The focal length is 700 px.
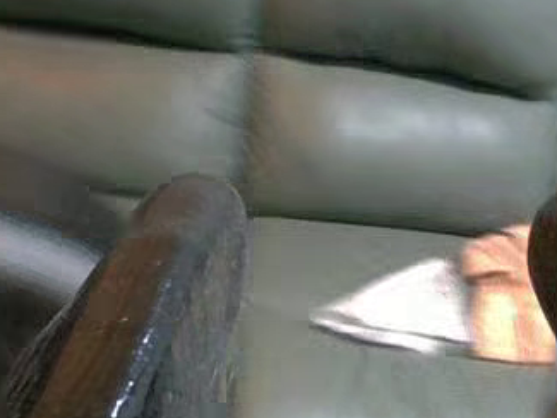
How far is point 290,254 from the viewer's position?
93.7 cm

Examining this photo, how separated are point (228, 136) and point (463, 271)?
38.7 cm

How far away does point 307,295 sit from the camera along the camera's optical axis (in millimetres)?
873

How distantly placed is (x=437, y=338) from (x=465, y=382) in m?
0.092

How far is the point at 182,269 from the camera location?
73 mm

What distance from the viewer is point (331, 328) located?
32.75 inches

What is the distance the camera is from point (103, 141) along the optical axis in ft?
3.208

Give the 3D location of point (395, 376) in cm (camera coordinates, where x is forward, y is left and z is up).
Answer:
(75.5, -12.6, -17.9)

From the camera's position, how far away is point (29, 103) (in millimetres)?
972

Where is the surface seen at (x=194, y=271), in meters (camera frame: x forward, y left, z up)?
(0.074, 0.008, -0.006)

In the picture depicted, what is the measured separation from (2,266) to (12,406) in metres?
0.160

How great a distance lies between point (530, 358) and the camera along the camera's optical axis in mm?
825

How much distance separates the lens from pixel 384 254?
3.168 feet

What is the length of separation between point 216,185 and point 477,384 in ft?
2.380

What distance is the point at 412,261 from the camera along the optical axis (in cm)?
95.8

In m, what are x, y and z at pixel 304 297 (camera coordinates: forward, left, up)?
(0.869, -0.033, -0.108)
